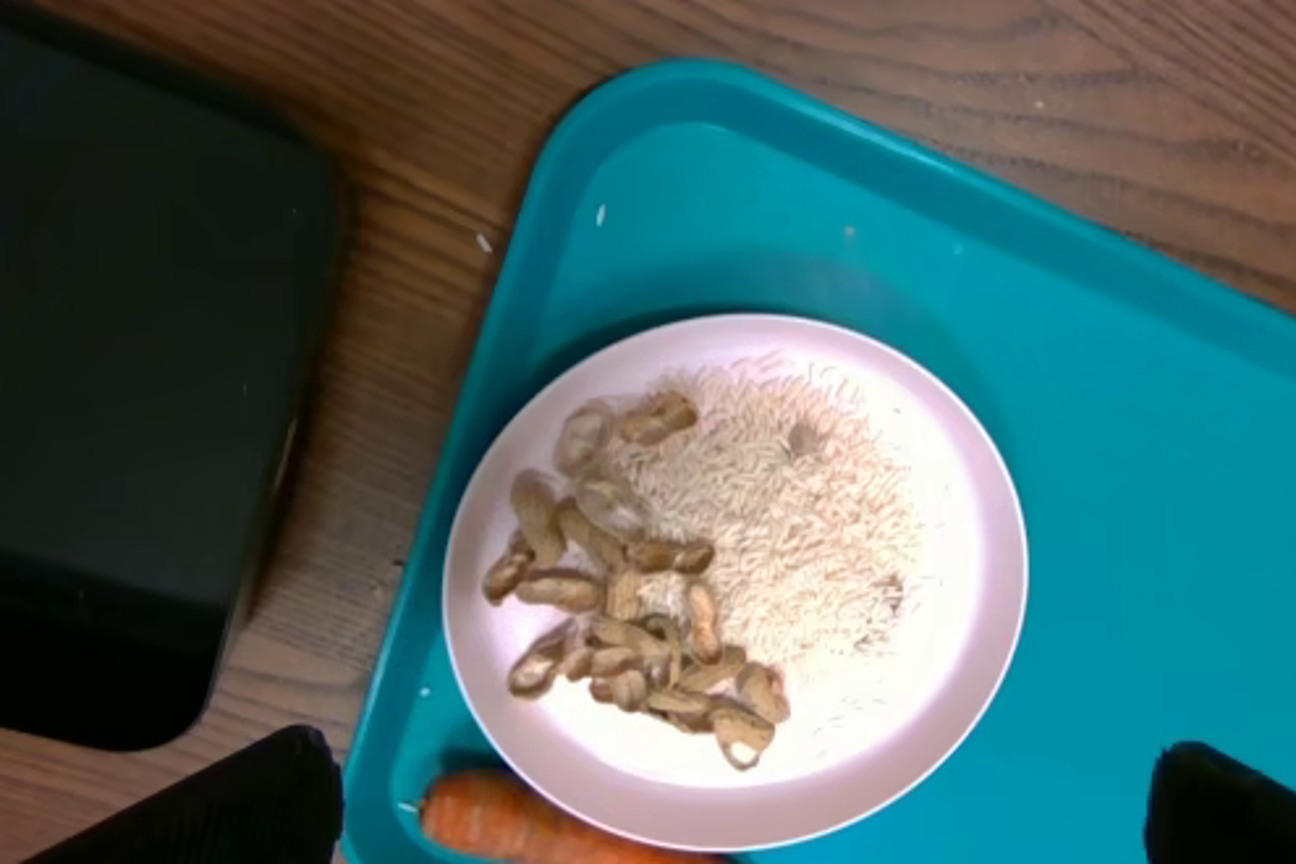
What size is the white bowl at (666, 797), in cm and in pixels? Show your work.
Physical size ≈ 18.5 cm
Opposite edges: (443, 582), (1025, 582)
Size in pixels = 1025 − 443 = 582 px
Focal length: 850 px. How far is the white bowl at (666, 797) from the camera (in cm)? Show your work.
Depth = focal length × physical size ÷ size in pixels = 850 × 18.5 ÷ 582 = 27.0 cm
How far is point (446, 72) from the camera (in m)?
0.237
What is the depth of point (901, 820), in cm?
32.9
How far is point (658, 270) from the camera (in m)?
0.256
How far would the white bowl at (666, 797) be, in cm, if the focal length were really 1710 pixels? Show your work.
Depth = focal length × physical size ÷ size in pixels = 1710 × 18.5 ÷ 582 = 54.4 cm
